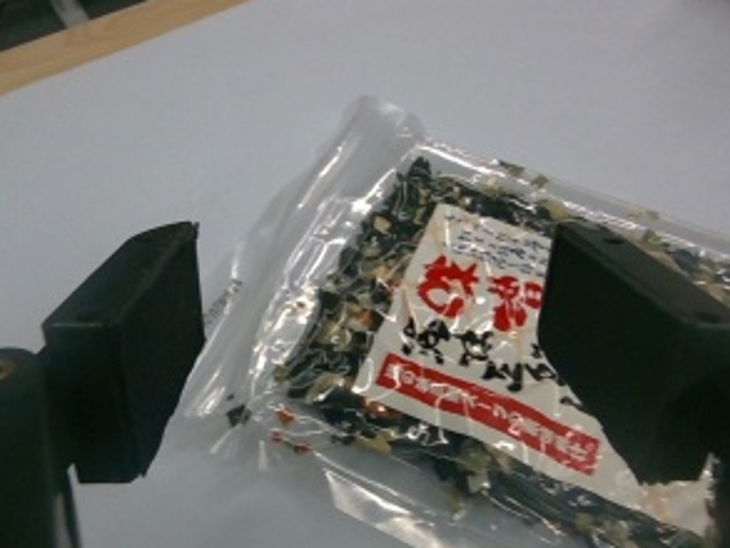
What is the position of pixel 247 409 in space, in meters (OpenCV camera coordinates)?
(-0.042, 0.048, 0.190)

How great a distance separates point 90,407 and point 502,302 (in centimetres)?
16.9

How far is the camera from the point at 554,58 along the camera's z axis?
332 mm

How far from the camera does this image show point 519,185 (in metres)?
0.257

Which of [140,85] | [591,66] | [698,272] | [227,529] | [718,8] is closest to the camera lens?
[227,529]

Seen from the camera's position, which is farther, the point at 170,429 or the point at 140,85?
the point at 140,85

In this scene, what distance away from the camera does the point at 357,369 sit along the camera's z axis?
198 millimetres

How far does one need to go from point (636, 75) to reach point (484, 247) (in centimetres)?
17.8

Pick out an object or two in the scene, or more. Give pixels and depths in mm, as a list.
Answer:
- packet (459, 347): 203 mm

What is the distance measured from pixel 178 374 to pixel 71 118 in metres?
0.255

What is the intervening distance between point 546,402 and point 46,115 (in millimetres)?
289

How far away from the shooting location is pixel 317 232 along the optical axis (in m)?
0.236

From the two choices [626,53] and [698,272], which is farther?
[626,53]

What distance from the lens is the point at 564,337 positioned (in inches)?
4.04

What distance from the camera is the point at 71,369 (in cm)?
7.2

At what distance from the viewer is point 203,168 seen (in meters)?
0.270

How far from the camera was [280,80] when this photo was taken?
312 mm

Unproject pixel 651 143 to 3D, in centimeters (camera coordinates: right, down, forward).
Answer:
(15.1, -6.9, 29.3)
